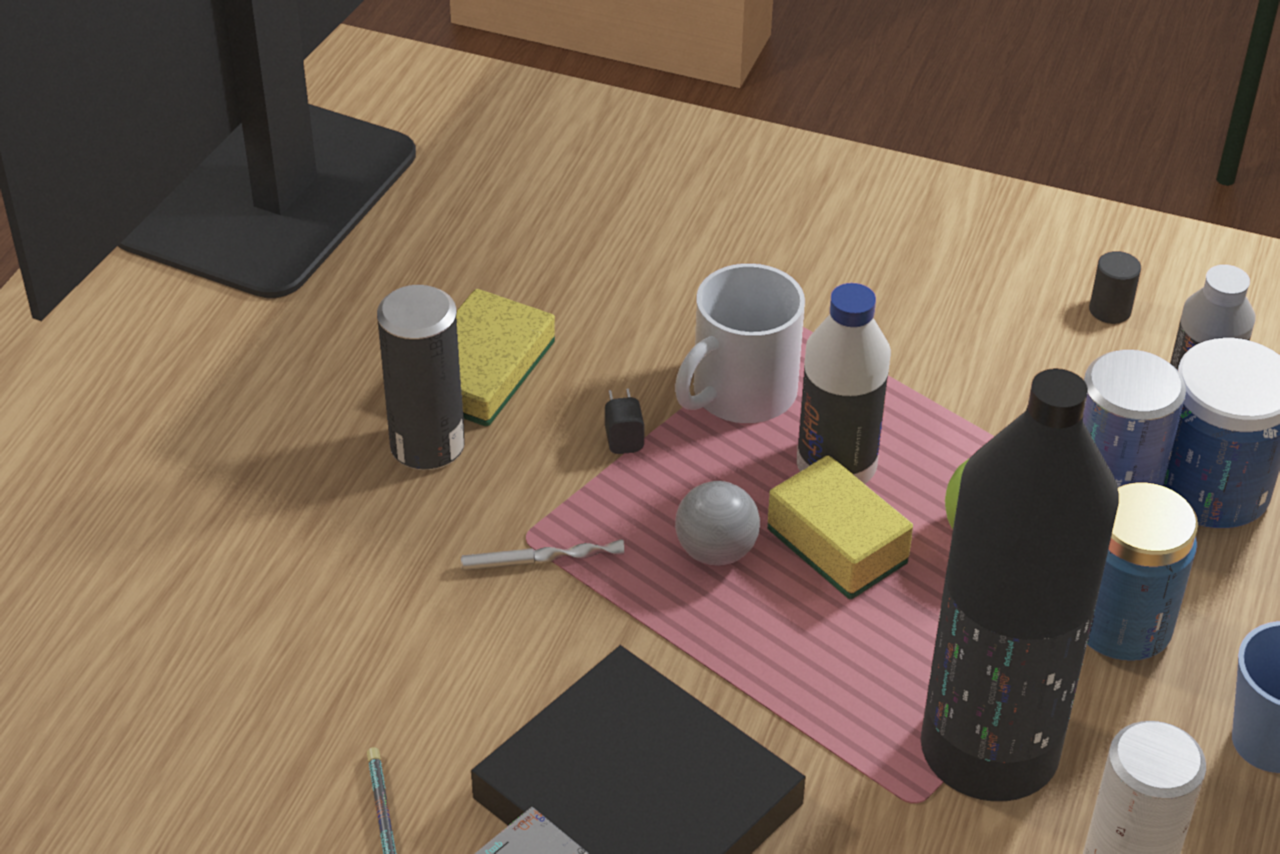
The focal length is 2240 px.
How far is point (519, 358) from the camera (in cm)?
162.5
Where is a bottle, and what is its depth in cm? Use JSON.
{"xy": [845, 385], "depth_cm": 149.7}
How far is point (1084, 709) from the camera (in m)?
1.434
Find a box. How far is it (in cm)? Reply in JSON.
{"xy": [639, 769], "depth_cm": 136.0}
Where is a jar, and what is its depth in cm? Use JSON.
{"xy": [1144, 573], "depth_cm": 139.6}
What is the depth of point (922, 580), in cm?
150.9
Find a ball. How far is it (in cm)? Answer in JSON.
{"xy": [717, 523], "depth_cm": 147.7}
